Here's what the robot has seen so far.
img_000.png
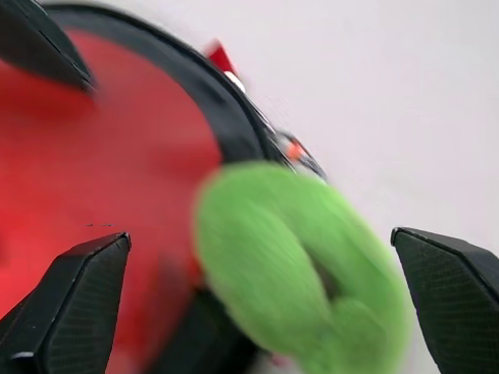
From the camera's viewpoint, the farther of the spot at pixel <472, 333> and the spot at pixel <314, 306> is the spot at pixel <314, 306>.
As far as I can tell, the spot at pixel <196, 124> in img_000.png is 16.9 cm from the camera.
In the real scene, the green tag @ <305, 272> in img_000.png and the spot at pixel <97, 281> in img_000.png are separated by 5.6 cm, point to point.
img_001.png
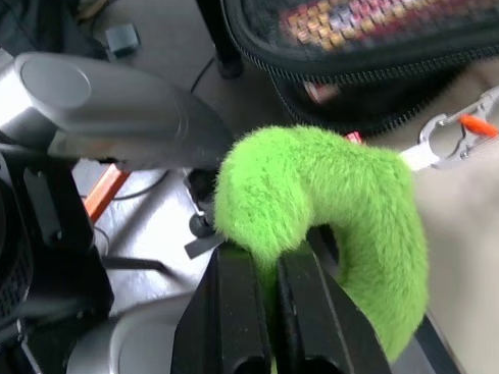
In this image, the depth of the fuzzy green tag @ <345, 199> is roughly 10.1 cm.
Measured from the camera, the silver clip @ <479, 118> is 16.6 cm away.
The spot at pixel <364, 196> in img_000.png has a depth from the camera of 18.9 cm.
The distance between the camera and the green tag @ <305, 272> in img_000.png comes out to 10.9 cm.
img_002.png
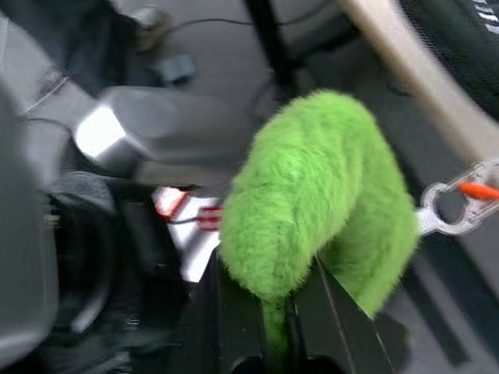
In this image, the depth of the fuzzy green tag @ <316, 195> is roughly 7.2 cm.
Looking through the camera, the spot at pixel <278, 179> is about 7.1 cm away.
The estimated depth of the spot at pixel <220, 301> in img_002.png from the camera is 6.7 cm.
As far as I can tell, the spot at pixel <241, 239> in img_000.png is 11.6 cm from the camera.
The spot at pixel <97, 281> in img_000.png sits 7.7 cm from the camera.
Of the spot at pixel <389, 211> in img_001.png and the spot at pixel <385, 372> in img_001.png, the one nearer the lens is the spot at pixel <385, 372> in img_001.png.
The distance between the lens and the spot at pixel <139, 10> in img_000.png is 22.4 cm.
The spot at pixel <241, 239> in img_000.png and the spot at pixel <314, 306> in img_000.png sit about 2.7 cm from each other.
